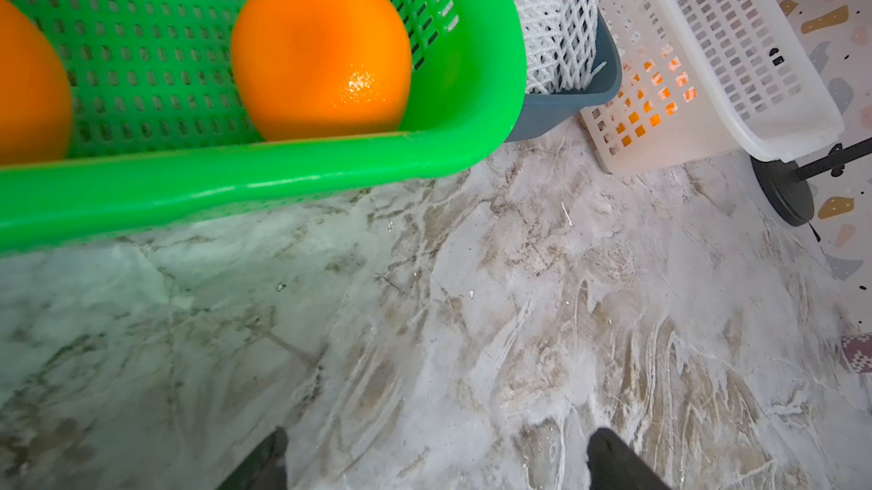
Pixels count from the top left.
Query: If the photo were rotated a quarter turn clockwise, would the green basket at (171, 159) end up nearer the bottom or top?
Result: Top.
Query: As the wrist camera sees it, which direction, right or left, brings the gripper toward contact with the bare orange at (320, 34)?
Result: Left.
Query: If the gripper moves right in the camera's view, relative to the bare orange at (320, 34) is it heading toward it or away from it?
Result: Away from it.
